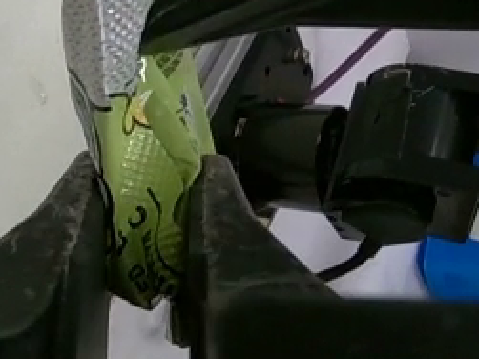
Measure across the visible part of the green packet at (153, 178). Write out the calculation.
True span ≈ 3.6 cm
Opposite edges: (136, 83), (174, 292)
Apparent span = √((174 − 136)² + (292 − 83)²) = 212 px
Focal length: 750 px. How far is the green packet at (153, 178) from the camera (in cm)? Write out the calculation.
Depth = focal length × true span / apparent span = 750 × 3.6 / 212 = 12.7 cm
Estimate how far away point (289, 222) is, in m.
0.53
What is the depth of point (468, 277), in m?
0.72
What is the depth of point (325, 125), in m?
0.41
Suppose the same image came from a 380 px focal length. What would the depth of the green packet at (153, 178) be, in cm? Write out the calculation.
Depth = focal length × true span / apparent span = 380 × 3.6 / 212 = 6.5 cm
